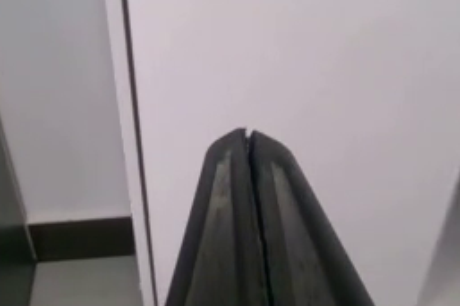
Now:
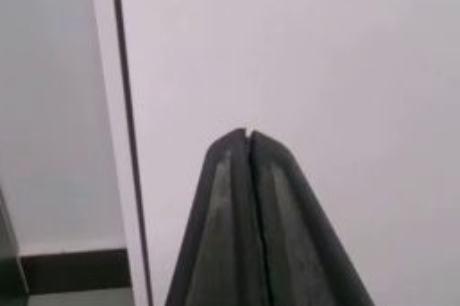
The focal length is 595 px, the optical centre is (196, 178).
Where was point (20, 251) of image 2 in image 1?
[28, 219]
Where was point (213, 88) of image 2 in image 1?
[204, 38]
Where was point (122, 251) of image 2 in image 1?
[127, 220]
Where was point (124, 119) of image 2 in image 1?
[127, 65]
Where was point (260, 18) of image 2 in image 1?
out of view
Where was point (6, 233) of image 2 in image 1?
[16, 203]
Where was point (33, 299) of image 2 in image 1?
[40, 266]
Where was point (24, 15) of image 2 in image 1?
out of view
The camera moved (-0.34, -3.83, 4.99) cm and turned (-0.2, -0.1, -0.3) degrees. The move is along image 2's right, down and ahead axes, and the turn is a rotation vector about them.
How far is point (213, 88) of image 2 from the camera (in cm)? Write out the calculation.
Same point in image 1: (204, 38)
Lens distortion: small
With the camera's turn undone = (204, 38) rotated by (0.2, 0.1, 0.3) degrees = (206, 36)
Parallax in y = 36 - 88 = -52 px
Pixels from centre = 36 - 178 = -142 px
Depth = (focal length × move down - pixels from centre × move ahead) / parallax = (595 × (-3.83) - (-142) × 4.99) / (-52) = (-2278.85 - (-708.58)) / (-52) = -1570.27 / (-52) = 30.2 cm
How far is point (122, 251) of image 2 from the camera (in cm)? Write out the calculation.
Same point in image 1: (127, 220)
Lens distortion: small
With the camera's turn undone = (127, 220) rotated by (0.2, 0.1, 0.3) degrees = (128, 218)
Parallax in y = 218 - 251 = -33 px
Pixels from centre = 218 - 178 = 40 px
Depth = (focal length × move down - pixels from centre × move ahead) / parallax = (595 × (-3.83) - 40 × 4.99) / (-33) = (-2278.85 - 199.6) / (-33) = -2478.45 / (-33) = 75.1 cm
